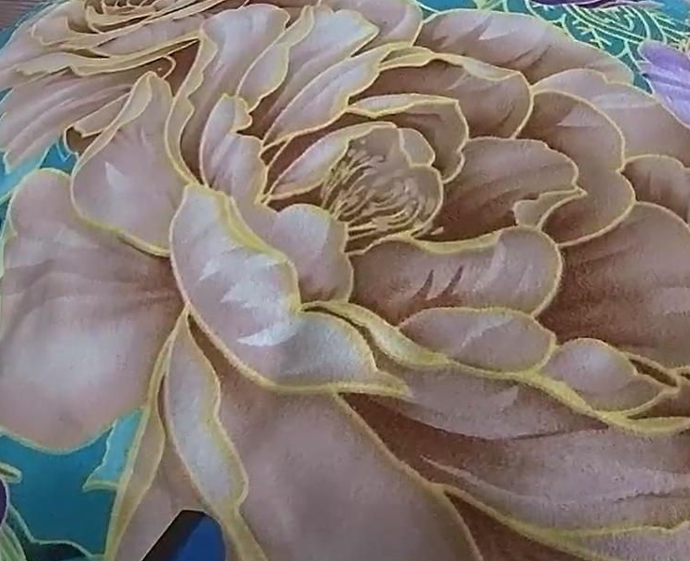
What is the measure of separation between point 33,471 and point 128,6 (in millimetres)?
256

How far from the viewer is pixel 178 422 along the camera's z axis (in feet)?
0.49

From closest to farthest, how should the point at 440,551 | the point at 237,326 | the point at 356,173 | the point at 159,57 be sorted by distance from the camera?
the point at 440,551
the point at 237,326
the point at 356,173
the point at 159,57

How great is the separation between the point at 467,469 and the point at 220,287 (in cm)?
8.8

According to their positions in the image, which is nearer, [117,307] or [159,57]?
[117,307]

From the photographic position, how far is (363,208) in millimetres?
177

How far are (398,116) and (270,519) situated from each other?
0.14 m

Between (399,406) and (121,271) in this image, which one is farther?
(121,271)

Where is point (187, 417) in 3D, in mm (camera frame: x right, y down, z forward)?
(-44, 36, 150)

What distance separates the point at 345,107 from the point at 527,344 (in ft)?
0.37

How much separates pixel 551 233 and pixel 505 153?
3.7 cm

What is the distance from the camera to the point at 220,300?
6.53 inches

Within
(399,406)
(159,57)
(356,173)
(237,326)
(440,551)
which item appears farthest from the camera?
(159,57)

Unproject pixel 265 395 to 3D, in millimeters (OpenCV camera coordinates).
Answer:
(-22, 30, 150)

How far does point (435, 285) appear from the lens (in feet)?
0.52

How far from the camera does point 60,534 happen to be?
0.438ft

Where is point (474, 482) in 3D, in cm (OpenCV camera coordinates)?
(3.0, 4.7, 12.6)

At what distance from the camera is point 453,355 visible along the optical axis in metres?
0.14

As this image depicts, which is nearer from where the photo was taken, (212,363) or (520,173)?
(212,363)

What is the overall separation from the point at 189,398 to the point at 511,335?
0.09m

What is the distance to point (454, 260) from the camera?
6.33 inches

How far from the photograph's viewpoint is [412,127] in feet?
0.64

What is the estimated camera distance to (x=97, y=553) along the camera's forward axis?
0.13m
